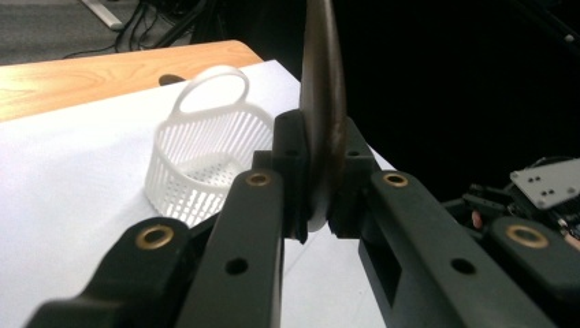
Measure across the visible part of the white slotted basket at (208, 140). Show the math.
Physical size ≈ 14.8 cm
Opposite edges: (155, 205), (247, 93)
Apparent size = √((247 - 155)² + (205 - 93)²) = 145 px
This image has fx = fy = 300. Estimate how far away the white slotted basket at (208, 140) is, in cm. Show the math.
Distance = focal length · physical size / apparent size = 300 · 14.8 / 145 = 30.6 cm
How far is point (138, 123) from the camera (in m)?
0.362
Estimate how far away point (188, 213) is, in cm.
27.8
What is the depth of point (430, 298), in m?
0.053
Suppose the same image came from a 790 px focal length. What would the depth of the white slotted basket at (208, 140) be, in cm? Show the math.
Distance = focal length · physical size / apparent size = 790 · 14.8 / 145 = 80.6 cm
